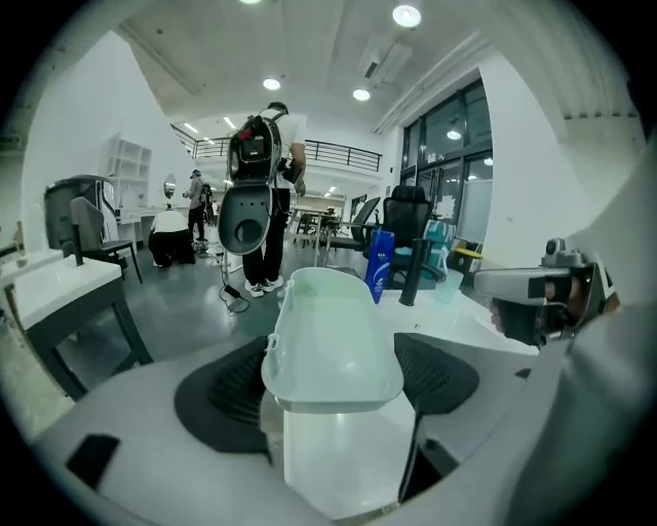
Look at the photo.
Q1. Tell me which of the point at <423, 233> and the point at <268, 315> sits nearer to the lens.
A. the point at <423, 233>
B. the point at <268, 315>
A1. B. the point at <268, 315>

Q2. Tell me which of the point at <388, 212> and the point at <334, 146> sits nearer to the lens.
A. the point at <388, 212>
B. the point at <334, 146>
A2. A. the point at <388, 212>

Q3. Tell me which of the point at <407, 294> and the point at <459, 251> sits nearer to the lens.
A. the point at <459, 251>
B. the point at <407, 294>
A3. B. the point at <407, 294>

